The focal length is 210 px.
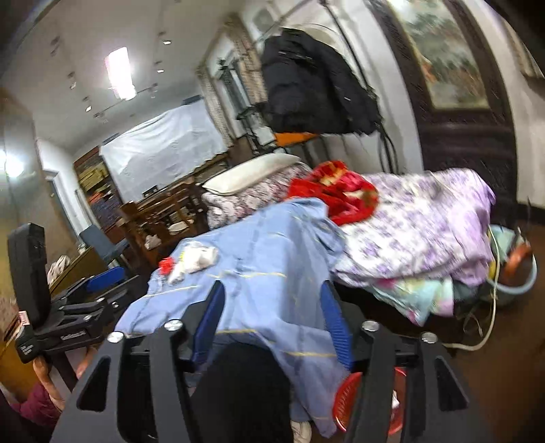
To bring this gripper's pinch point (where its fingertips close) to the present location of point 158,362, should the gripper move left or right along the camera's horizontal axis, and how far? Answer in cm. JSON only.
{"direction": "left", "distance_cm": 4.3}

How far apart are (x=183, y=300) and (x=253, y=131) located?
2136 mm

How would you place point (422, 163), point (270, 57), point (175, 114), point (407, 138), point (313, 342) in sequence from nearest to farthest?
point (313, 342) < point (270, 57) < point (422, 163) < point (407, 138) < point (175, 114)

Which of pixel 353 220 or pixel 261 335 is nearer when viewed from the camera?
pixel 261 335

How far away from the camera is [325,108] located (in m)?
0.942

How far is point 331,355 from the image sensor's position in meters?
0.373

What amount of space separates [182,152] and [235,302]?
3431 mm

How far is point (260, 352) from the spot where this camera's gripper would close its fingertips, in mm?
233

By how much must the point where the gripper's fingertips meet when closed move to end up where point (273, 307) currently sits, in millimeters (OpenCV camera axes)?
(-3, 85, 197)

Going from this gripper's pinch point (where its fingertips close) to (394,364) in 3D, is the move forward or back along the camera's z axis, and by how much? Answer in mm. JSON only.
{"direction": "back", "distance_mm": 74}

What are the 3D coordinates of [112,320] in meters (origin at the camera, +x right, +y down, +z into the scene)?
(-0.125, 0.068, 0.117)

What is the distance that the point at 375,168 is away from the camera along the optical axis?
1.391 metres

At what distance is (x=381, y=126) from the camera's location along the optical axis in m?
1.012

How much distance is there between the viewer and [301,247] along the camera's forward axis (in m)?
0.585

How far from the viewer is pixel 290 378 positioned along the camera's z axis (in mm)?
291

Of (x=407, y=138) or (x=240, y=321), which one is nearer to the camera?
(x=240, y=321)

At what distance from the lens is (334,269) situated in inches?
25.83

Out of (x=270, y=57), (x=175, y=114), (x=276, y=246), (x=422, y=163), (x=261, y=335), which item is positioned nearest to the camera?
(x=261, y=335)

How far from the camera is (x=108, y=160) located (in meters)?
2.458

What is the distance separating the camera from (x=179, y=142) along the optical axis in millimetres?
3042

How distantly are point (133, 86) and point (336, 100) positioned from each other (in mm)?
2388

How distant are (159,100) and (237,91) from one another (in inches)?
60.64

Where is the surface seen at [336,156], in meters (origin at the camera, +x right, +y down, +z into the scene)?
(0.550, -0.672, 1.712)

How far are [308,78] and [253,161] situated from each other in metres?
0.805

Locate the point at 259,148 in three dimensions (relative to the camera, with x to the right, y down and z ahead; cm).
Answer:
(-13.9, -82.4, 193.6)

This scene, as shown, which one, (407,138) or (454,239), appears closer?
(454,239)

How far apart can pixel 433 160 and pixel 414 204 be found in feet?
1.403
